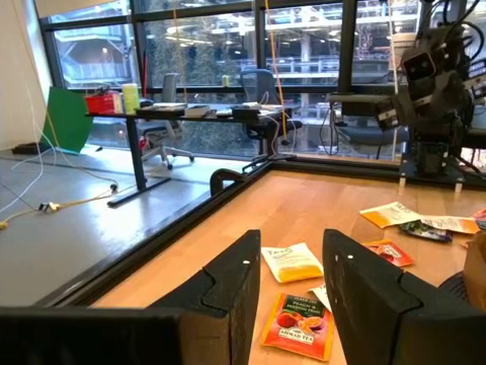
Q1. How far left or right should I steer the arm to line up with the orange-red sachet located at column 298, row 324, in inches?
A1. right by 0.9 inches

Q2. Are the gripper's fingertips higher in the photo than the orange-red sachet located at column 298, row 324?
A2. yes

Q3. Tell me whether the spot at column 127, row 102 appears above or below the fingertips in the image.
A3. above

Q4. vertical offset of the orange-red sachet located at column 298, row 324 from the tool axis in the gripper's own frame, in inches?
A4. down by 7.3 inches

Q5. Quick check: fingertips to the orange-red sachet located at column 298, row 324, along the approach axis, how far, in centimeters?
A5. 16.2 centimeters

